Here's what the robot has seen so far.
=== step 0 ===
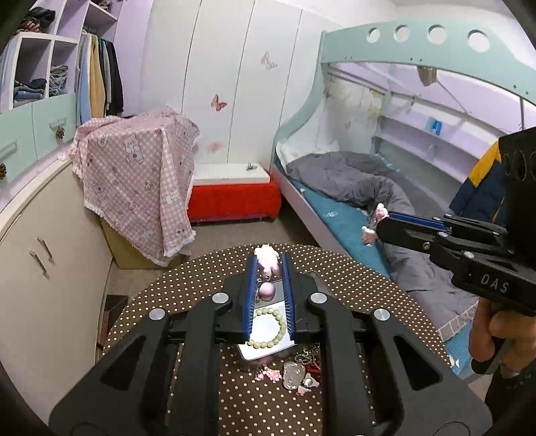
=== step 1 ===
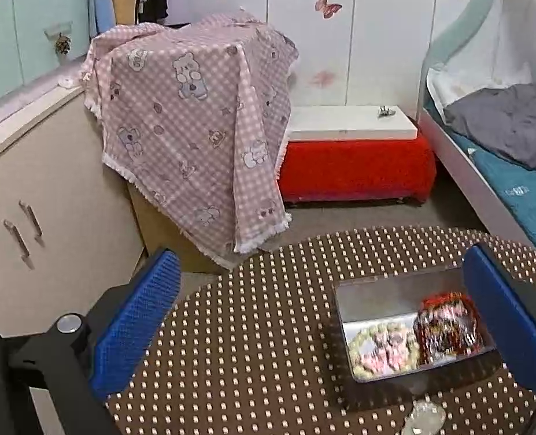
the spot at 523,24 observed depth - 1.3 m
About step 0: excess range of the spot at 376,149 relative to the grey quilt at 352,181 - 0.8 m
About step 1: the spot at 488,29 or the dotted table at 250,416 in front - the dotted table at 250,416
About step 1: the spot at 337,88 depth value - 1.6 m
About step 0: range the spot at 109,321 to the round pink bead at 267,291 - 1.1 m
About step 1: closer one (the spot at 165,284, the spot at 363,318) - the spot at 165,284
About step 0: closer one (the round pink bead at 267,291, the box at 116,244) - the round pink bead
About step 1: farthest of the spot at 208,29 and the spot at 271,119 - the spot at 271,119
